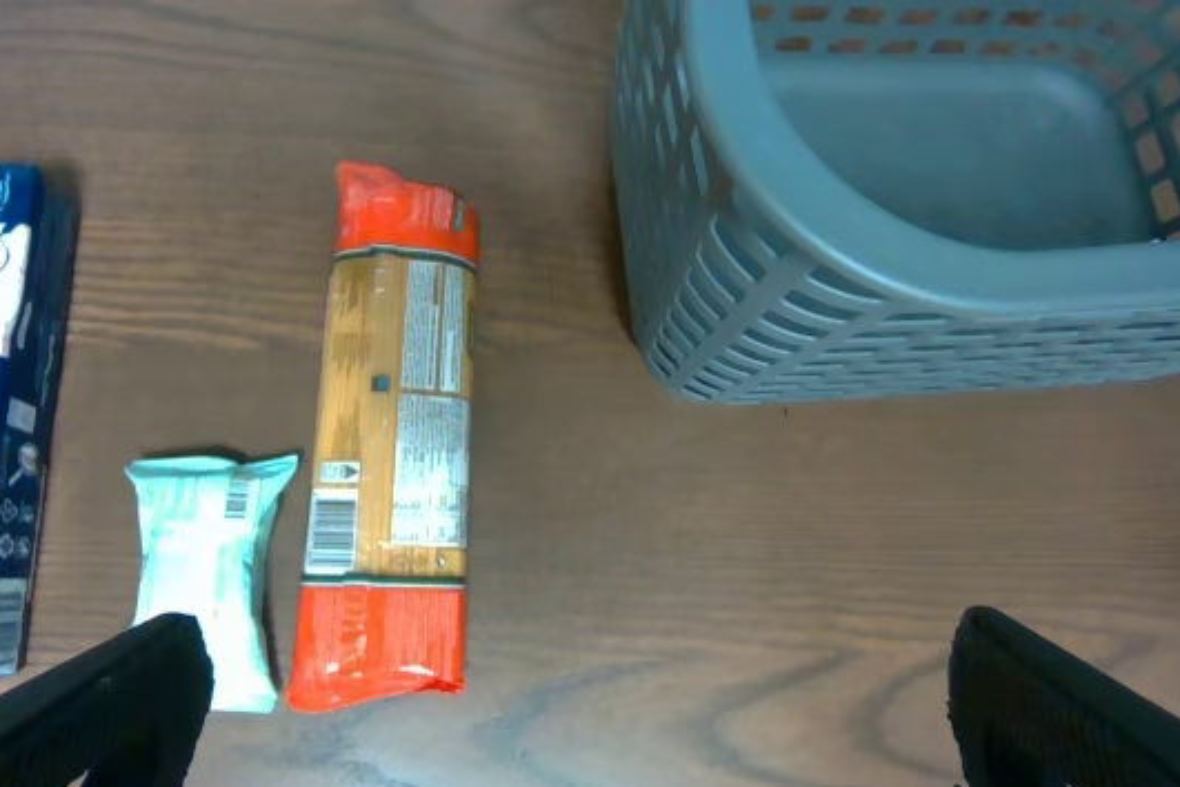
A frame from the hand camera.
(1) Verify: width of the orange-ended packet at (378, 648) > 5 cm? Reply YES or NO.
Solution: YES
(2) I'd like to know the distance between the orange-ended packet at (378, 648) and the teal packet at (212, 496). Roughly is fine.
Solution: 11 cm
(3) How long is the orange-ended packet at (378, 648) please? Roughly is fine.
Solution: 28 cm
(4) the depth at the teal packet at (212, 496)? Roughly is fine.
Solution: 36 cm
